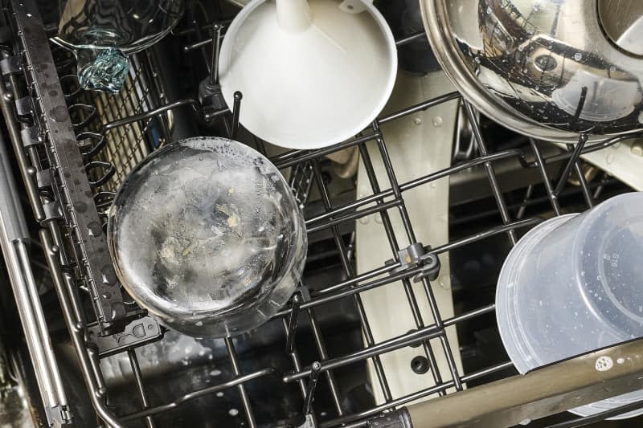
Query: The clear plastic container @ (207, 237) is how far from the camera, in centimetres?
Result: It's roughly 53.1 cm from the lens.
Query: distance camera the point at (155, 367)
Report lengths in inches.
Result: I'd estimate 27.0 in.
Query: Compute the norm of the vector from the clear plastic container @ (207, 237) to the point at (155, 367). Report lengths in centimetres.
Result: I get 18.4 cm.
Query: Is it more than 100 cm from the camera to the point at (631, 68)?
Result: No
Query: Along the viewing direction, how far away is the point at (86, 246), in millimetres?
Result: 530 mm, roughly.
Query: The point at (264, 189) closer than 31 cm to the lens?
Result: No
